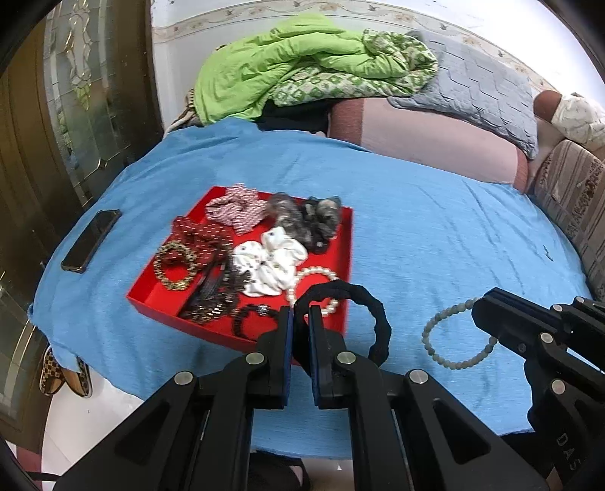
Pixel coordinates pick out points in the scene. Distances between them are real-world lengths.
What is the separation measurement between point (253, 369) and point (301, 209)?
0.860 ft

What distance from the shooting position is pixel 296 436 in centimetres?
16.3

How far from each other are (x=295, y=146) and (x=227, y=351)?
0.542m

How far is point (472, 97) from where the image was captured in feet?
1.561

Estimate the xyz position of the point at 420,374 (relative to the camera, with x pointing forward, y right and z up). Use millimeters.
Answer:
(66, 42, -43)

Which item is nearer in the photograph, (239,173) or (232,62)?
(239,173)

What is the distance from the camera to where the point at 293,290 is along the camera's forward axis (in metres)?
0.260

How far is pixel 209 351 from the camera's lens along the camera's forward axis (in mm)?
211

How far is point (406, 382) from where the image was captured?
0.065 m

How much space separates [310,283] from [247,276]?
0.252 ft

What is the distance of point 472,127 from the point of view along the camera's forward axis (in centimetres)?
54.1

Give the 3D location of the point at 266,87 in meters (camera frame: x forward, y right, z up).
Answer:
(0.599, -0.111, 0.529)

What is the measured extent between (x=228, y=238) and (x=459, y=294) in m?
0.332

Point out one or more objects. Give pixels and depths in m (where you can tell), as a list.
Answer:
- black hair band (374, 314)
- white pearl bracelet (314, 274)
- glass door (76, 113)
- grey-green bead bracelet (450, 363)
- red tray (151, 298): 0.237 m
- green quilt (303, 64): 0.587 m

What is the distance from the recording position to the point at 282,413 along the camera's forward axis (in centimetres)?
17.8

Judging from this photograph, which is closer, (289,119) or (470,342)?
(470,342)

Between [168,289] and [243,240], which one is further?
[243,240]

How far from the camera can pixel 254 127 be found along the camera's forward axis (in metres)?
0.643
